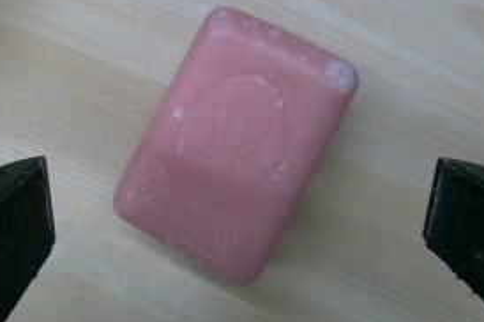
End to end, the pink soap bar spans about 7.3 centimeters.
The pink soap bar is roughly 5.0 centimeters across.
